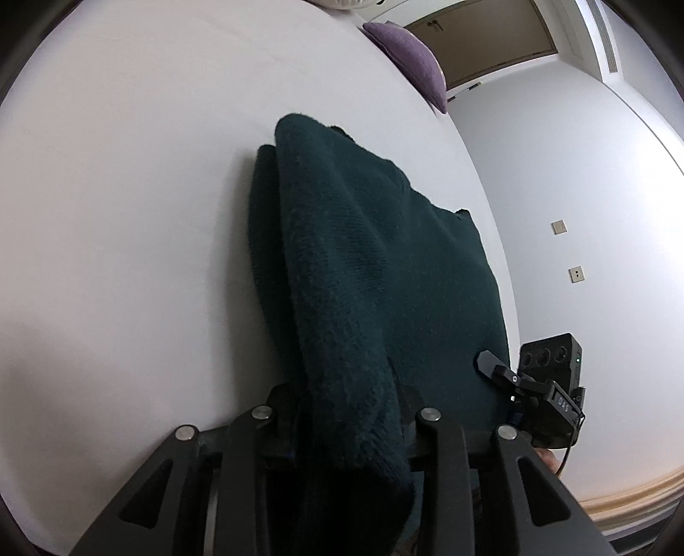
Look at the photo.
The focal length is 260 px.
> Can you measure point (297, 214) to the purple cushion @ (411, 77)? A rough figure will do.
0.93 m
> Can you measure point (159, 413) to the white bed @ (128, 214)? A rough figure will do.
0.08 m
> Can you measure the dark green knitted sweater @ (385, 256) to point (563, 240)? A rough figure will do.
1.68 m
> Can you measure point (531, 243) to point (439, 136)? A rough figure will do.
1.17 m
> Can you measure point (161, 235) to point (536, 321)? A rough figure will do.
1.62 m
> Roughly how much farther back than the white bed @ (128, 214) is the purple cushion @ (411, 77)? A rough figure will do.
0.57 m
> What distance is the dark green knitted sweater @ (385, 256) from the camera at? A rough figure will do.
0.13 m
